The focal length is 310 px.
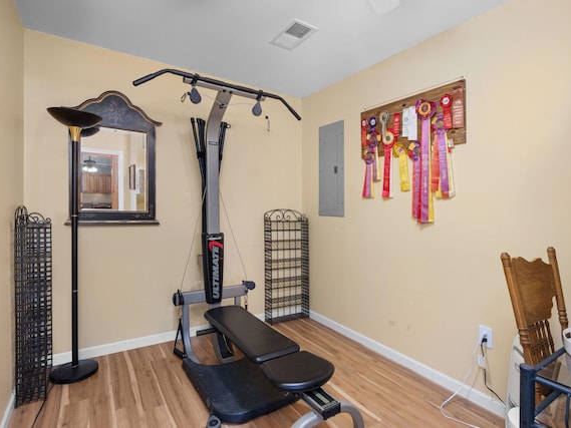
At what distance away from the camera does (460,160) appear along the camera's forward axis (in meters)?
2.09

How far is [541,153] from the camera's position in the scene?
5.53ft

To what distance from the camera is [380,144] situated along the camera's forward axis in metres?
2.67

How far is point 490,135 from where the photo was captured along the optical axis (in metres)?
1.91

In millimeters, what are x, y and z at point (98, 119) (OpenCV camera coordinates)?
(-1315, -667, 2244)

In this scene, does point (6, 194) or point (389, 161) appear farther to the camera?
point (389, 161)

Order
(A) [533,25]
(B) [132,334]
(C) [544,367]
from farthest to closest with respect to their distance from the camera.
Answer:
1. (B) [132,334]
2. (A) [533,25]
3. (C) [544,367]

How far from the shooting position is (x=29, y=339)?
6.73 feet

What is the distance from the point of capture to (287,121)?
3.58 m

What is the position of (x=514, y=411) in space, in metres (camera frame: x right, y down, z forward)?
(0.87, 0.75, 1.15)

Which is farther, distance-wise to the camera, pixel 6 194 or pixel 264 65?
pixel 264 65

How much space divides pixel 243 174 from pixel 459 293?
2245mm

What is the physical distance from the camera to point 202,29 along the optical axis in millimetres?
2276

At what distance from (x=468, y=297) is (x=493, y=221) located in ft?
1.76

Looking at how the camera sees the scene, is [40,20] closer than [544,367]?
No

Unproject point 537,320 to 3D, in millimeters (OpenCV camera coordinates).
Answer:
(1003, 423, 1207)

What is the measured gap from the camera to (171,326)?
2.91 meters

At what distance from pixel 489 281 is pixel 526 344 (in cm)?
90

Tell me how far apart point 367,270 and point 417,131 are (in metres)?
1.26

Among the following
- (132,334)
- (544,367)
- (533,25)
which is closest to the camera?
(544,367)

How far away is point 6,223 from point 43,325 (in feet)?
2.36

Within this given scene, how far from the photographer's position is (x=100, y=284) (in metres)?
2.61

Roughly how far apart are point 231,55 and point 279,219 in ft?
5.59
